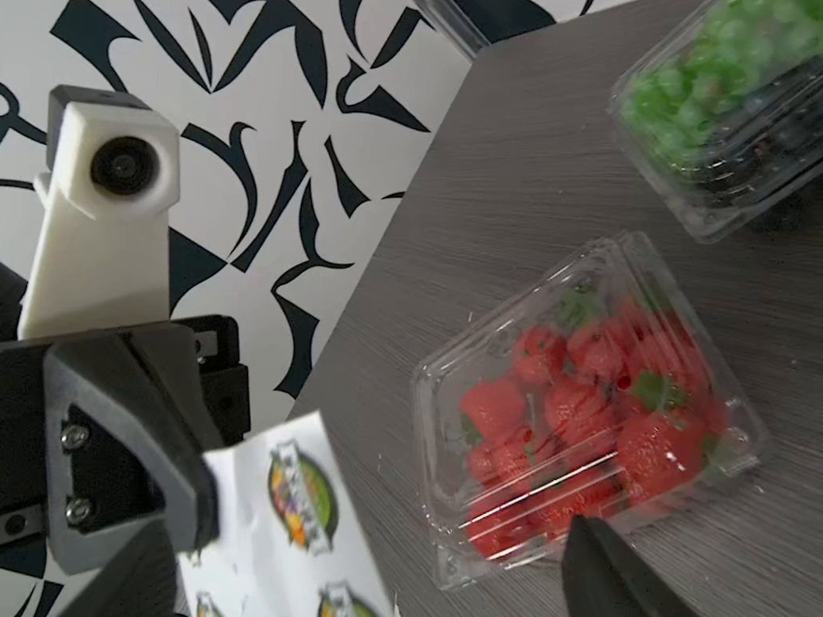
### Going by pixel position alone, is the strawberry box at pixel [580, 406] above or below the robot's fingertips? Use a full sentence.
In the camera image, the strawberry box at pixel [580, 406] is above the robot's fingertips.

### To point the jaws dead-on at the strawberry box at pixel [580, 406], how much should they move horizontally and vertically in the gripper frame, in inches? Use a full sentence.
To line the gripper up with the strawberry box at pixel [580, 406] in its own frame, it should move 4.7 in right and 5.6 in down.

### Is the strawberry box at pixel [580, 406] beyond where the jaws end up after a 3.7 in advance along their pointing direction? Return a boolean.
True

